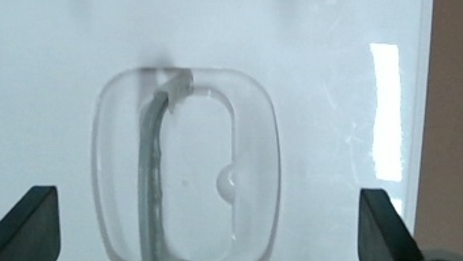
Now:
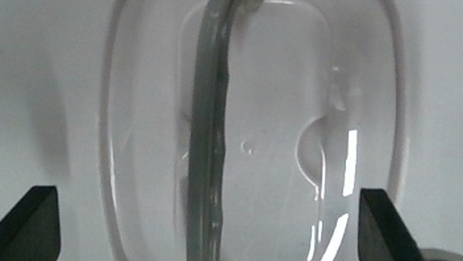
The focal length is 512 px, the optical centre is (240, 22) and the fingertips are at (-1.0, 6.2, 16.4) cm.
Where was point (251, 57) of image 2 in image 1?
[183, 129]
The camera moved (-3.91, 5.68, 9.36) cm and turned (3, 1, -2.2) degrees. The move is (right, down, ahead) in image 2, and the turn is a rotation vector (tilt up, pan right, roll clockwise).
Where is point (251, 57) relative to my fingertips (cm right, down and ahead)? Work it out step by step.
Same point in image 1: (183, 129)
Lens distortion: small
Without the rotation = (183, 129) rotated by (-3, -1, 2.2) degrees = (169, 155)
Parallax in y = 155 - 57 = 98 px
Pixels from centre = 155 - 22 = 133 px
Depth = (focal length * move down - pixels from centre * move ahead) / parallax = (512 * 5.68 - 133 * 9.36) / 98 = (2908.16 - 1244.88) / 98 = 1663.28 / 98 = 17.0 cm
Right of the camera = (x - centre x) * depth / focal length = (251 - 240) * 17.0 / 512 = 0.4 cm
Down from the camera = (y - centre y) * depth / focal length = (57 - 22) * 17.0 / 512 = 1.2 cm
From the fingertips = (right, down, depth) - fingertips = (0.4, 1.2, 17.0) - (-1.0, 6.2, 16.4) = (1.4, -5.0, 0.6) cm
Between the fingers? no
